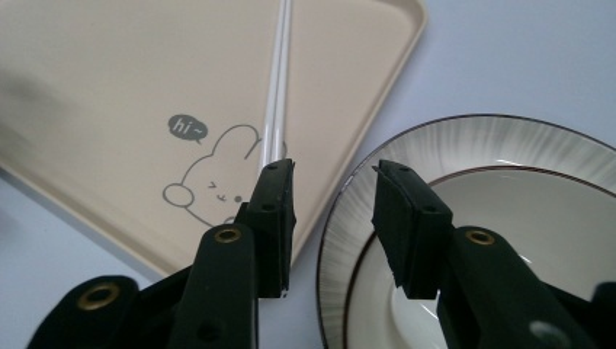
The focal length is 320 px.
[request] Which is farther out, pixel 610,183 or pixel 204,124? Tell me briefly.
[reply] Comparing pixel 204,124 and pixel 610,183, the more distant object is pixel 204,124.
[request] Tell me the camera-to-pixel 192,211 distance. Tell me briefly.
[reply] From the viewpoint of this photo, pixel 192,211 is 19.5 centimeters away.
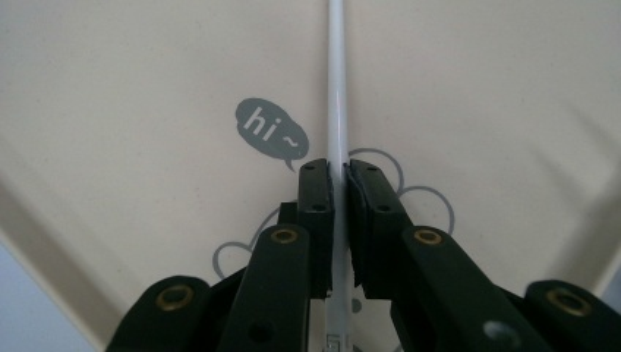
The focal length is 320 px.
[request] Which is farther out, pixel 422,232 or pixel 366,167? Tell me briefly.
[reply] Comparing pixel 366,167 and pixel 422,232, the more distant object is pixel 366,167.
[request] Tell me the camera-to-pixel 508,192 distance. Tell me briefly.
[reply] From the viewpoint of this photo, pixel 508,192 is 11.4 centimeters away.
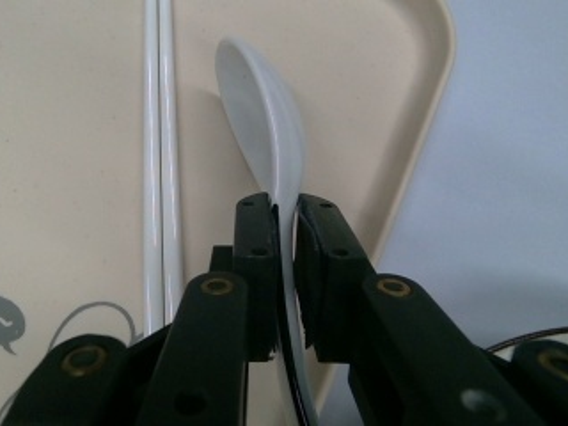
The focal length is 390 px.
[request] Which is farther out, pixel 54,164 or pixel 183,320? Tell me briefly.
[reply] Comparing pixel 183,320 and pixel 54,164, the more distant object is pixel 54,164.
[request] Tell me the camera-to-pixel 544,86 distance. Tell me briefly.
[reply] From the viewpoint of this photo, pixel 544,86 is 16.9 centimeters away.
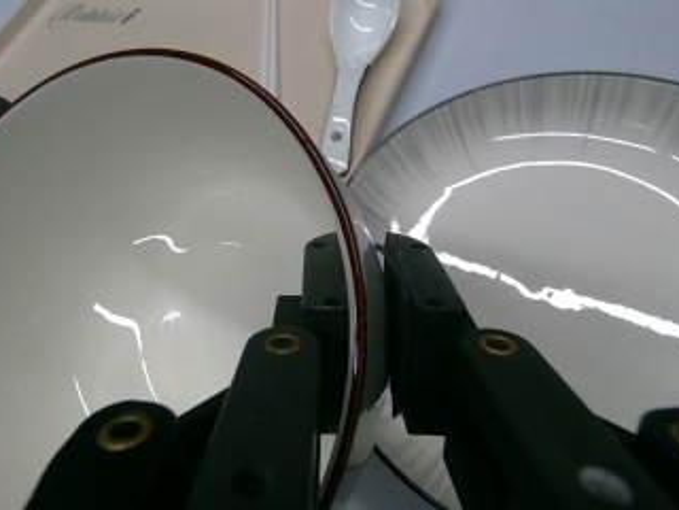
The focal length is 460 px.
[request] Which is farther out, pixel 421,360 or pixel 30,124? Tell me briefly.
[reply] Comparing pixel 30,124 and pixel 421,360, the more distant object is pixel 30,124.
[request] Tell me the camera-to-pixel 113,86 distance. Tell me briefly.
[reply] From the viewpoint of this photo, pixel 113,86 is 12.1 centimeters away.
